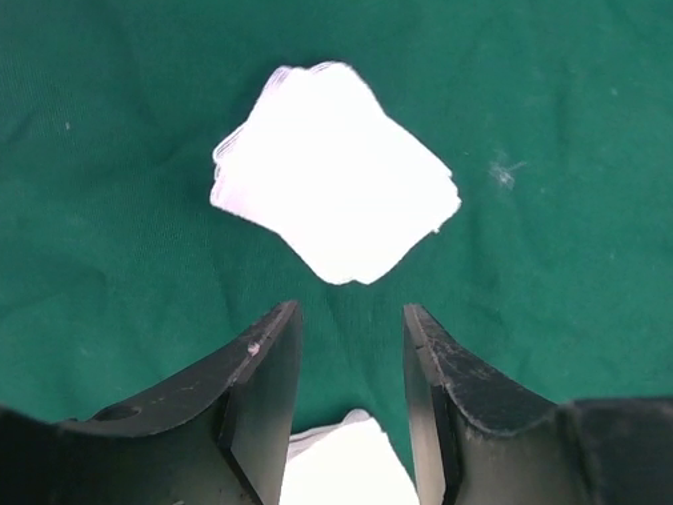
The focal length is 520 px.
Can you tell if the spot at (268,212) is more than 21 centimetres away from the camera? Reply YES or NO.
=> NO
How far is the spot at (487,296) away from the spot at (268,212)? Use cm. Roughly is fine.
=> 9 centimetres
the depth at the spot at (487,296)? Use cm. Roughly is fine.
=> 20 centimetres
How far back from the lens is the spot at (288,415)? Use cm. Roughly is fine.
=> 13 centimetres
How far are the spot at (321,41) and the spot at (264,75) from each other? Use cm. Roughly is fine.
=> 2 centimetres
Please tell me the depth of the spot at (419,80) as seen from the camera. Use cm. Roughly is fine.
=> 16 centimetres
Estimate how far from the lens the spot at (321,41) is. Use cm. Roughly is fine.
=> 15 centimetres
